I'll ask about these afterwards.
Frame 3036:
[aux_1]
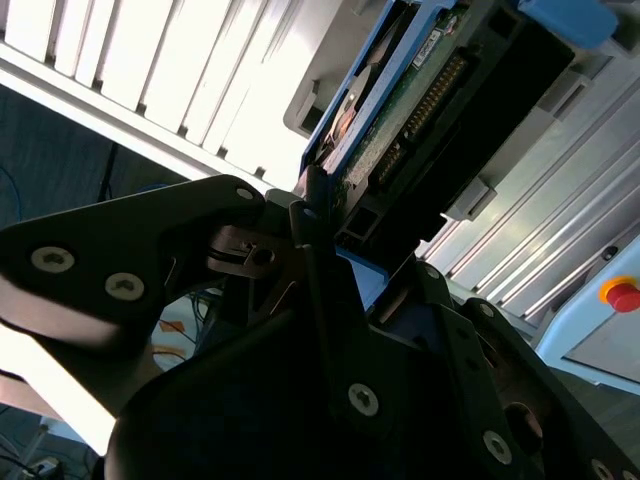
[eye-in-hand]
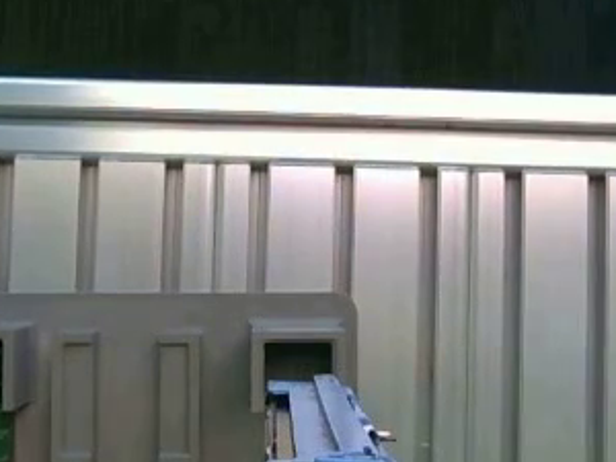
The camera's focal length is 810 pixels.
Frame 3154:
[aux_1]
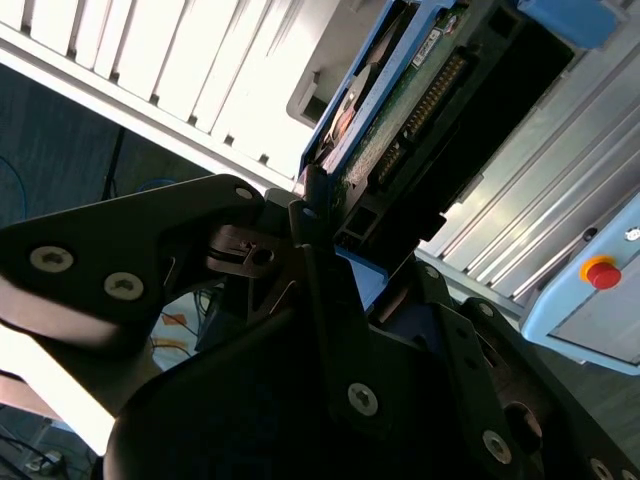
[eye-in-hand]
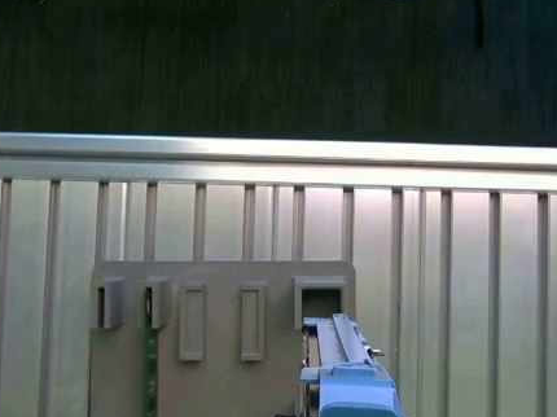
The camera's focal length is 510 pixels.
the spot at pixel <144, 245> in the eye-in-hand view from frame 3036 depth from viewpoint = 376 mm
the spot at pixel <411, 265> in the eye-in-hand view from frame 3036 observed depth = 382 mm
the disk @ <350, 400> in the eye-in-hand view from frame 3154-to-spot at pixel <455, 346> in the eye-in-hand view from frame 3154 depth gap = 285 mm
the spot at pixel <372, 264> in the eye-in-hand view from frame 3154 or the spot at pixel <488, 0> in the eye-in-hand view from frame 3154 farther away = the spot at pixel <488, 0> in the eye-in-hand view from frame 3154
